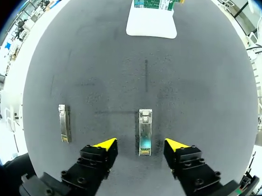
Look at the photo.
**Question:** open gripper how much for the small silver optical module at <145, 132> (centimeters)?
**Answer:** Roughly 1.5 centimeters

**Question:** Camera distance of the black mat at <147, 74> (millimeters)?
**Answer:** Roughly 119 millimeters

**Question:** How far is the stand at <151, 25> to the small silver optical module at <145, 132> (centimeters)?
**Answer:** Roughly 16.2 centimeters

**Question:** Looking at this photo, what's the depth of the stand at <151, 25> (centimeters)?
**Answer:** Roughly 12.0 centimeters

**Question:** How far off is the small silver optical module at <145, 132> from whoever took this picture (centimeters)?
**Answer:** Roughly 11.2 centimeters

